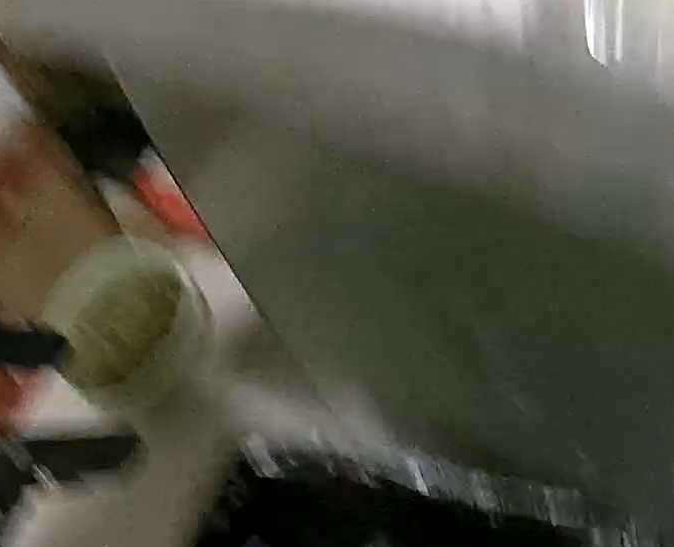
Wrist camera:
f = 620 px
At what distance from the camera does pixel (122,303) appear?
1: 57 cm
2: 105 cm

2

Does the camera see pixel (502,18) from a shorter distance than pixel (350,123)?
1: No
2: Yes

2

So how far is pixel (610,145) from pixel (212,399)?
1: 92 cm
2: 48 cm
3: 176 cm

1

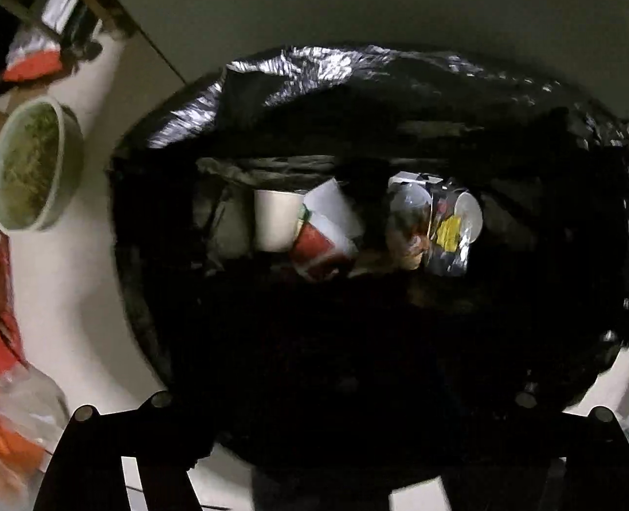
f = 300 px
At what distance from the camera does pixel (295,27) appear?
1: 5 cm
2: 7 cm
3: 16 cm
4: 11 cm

3

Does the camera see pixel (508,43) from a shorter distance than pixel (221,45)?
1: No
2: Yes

2

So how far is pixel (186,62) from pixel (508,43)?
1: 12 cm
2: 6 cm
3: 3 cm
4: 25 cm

4

